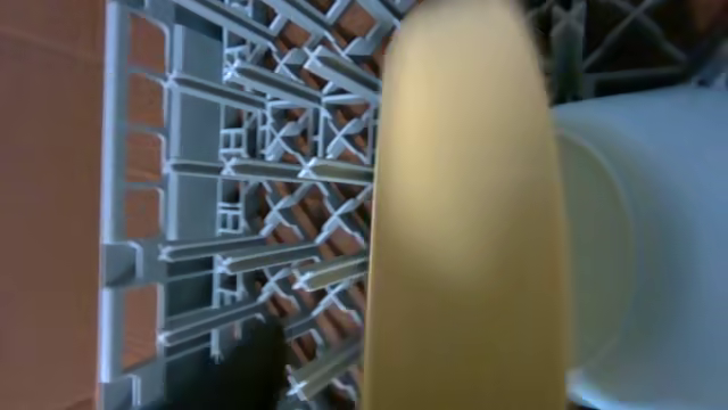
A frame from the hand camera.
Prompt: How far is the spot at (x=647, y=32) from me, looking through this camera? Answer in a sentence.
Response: I'd estimate 0.172 m.

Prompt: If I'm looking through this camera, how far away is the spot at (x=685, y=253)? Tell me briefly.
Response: About 0.089 m.

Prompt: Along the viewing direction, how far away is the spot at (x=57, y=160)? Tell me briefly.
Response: Roughly 0.368 m.

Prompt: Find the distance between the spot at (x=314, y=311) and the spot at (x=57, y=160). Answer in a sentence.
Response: I get 0.314 m.

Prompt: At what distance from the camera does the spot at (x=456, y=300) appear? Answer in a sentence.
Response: I'd estimate 0.069 m.

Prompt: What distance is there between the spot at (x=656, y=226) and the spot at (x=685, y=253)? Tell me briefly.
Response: approx 0.009 m

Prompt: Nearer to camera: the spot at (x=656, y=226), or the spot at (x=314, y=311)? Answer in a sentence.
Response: That's the spot at (x=656, y=226).

